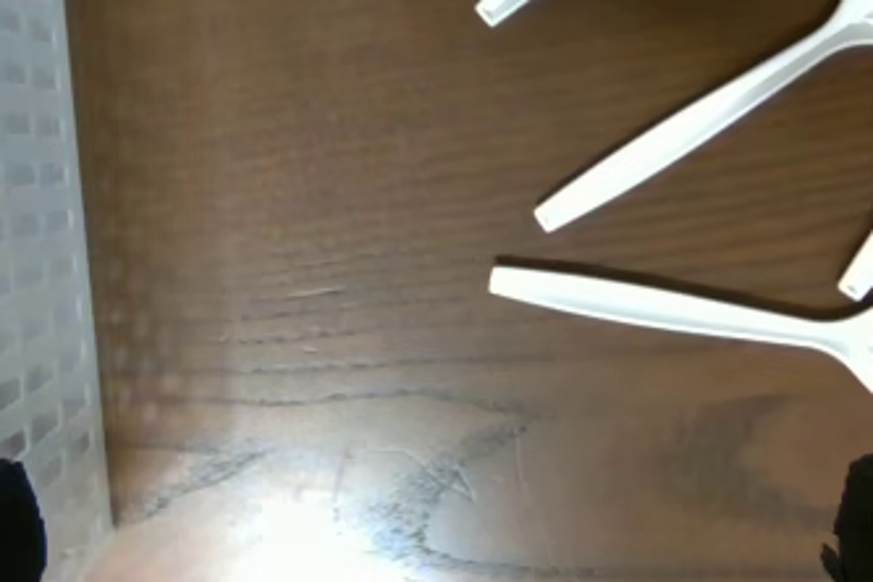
As the camera sees it, are both 'the gripper isn't right of the white handle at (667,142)' and 'the white handle isn't left of the gripper' true? Answer: yes
If the white handle were removed, would the number of items to the left of the gripper, from the camera's view, go down? Answer: no
